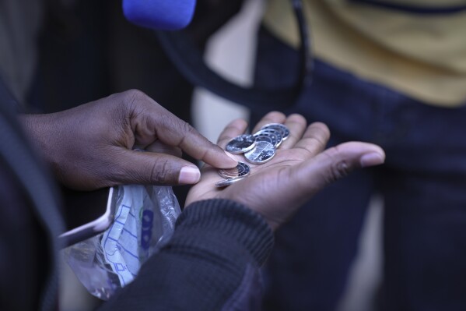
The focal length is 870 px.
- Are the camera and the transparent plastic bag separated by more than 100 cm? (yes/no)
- no
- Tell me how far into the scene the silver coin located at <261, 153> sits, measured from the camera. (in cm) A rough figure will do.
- about 74 cm
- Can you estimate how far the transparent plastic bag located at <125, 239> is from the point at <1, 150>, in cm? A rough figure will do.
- about 21 cm
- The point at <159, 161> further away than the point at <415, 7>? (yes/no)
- no
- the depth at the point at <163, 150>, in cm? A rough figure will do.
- about 71 cm
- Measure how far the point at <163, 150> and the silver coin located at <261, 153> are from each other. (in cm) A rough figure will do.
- about 9 cm
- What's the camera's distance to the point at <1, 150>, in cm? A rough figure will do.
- about 51 cm
